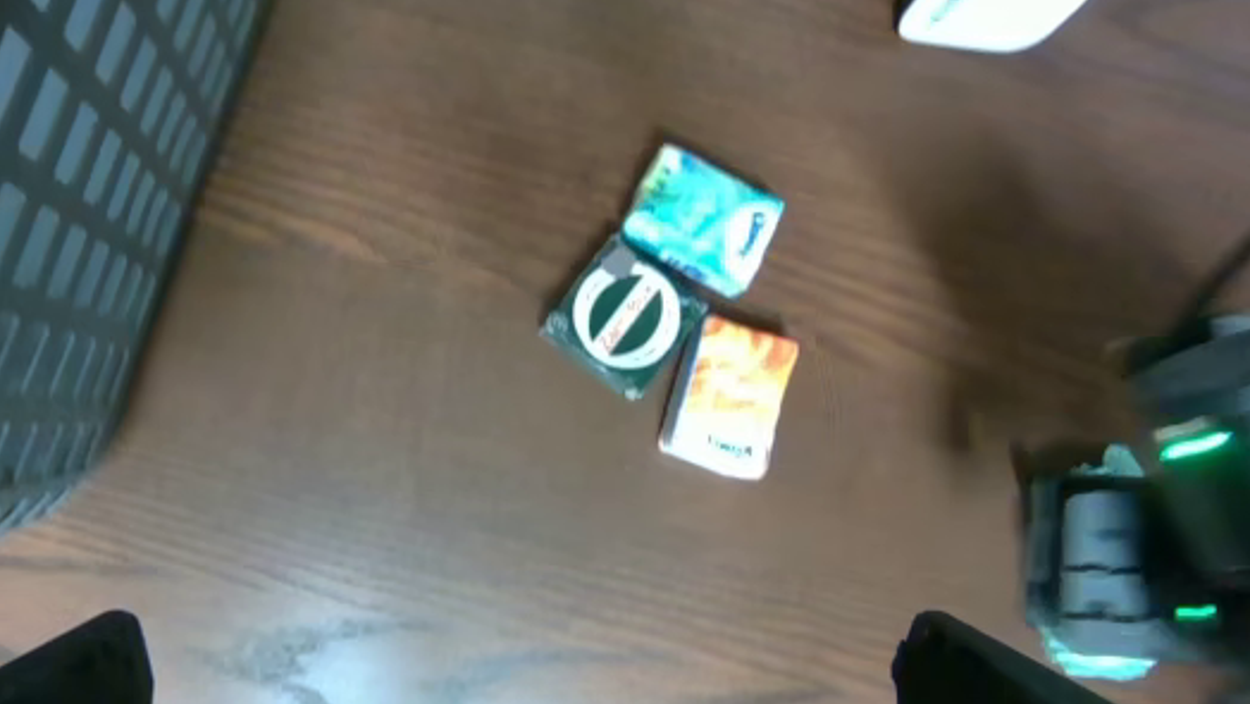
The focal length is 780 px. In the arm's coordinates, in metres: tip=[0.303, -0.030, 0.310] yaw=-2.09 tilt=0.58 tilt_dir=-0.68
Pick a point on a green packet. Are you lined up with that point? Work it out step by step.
Green packet: pixel (623, 316)
Going straight down, the gripper lands at: (451, 515)
Offset right in the picture ≈ 0.085 m
Offset up in the picture ≈ 0.103 m
Picture right, in the arm's axes = (cos(yaw), sin(yaw)) = (cos(-2.09), sin(-2.09)) = (-0.496, -0.868)
Picture up, in the arm's axes = (-sin(yaw), cos(yaw)) = (0.868, -0.496)
Move = offset right × picture right + offset up × picture up = 0.085 × (-0.496, -0.868) + 0.103 × (0.868, -0.496) = (0.047, -0.125) m
Goal = tip + move = (0.303, -0.030) + (0.047, -0.125) = (0.350, -0.155) m
Distance to move = √(0.047² + (-0.125)²) = 0.134 m
Lined up (within 0.02 m)? 0.134 ≥ 0.02, so no
